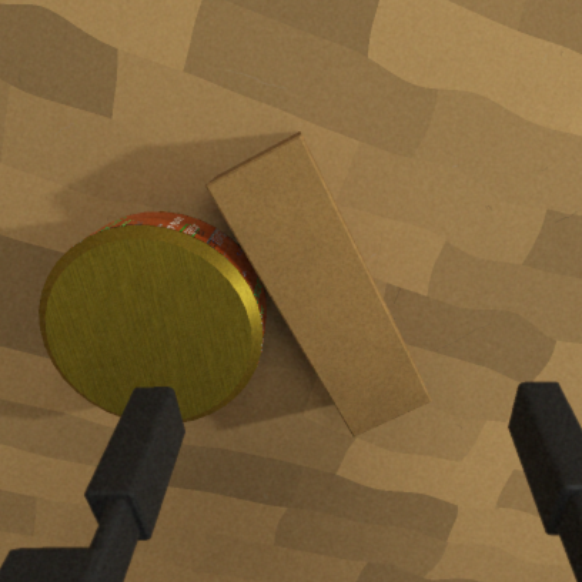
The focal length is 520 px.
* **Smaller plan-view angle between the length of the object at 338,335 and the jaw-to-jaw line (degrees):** 65
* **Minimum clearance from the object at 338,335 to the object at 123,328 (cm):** 0.5
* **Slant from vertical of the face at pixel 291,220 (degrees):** 90
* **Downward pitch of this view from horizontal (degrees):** 71
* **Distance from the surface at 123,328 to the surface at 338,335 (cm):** 8.3
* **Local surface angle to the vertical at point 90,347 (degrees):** 90
